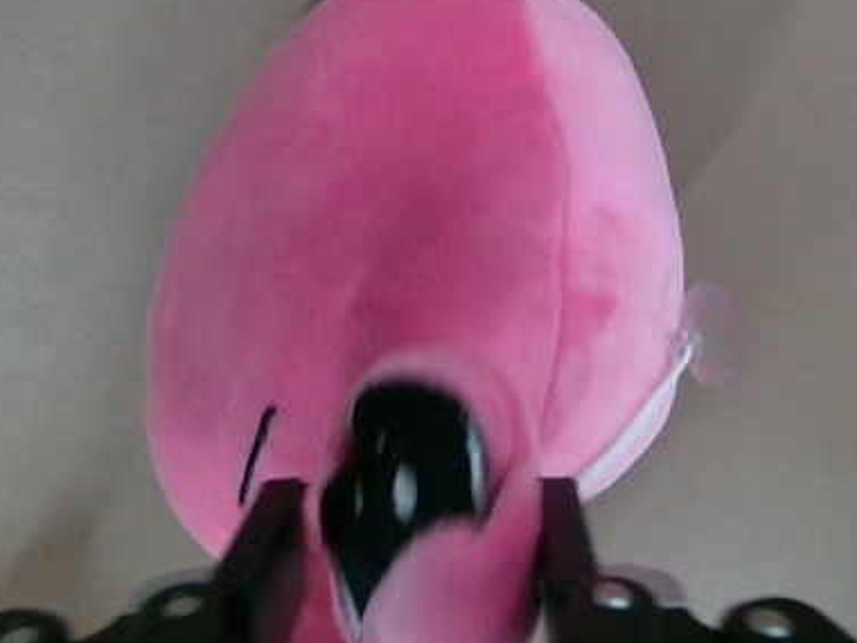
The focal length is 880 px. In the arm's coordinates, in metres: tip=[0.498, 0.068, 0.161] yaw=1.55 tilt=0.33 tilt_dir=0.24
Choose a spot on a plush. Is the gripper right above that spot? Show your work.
Plush: pixel (427, 314)
Where the gripper would land: (419, 522)
Gap right in the picture: about 0.004 m
Gap up in the picture: about 0.026 m
Picture right, in the arm's axes = (cos(yaw), sin(yaw)) = (cos(1.55), sin(1.55)) = (0.021, 1.000)
Picture up, in the arm's axes = (-sin(yaw), cos(yaw)) = (-1.000, 0.021)
Move = gap right * picture right + gap up * picture up = 0.004 * (0.021, 1.000) + 0.026 * (-1.000, 0.021) = (-0.026, 0.005) m
Goal = tip + move = (0.498, 0.068) + (-0.026, 0.005) = (0.472, 0.073) m
Length of the move = sqrt((-0.026)^2 + 0.005^2) = 0.026 m
Lined up (within 0.02 m)? 0.026 >= 0.02, so no
